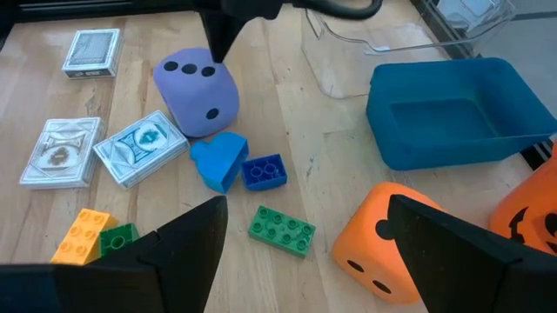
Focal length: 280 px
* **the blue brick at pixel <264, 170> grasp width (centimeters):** 4.9
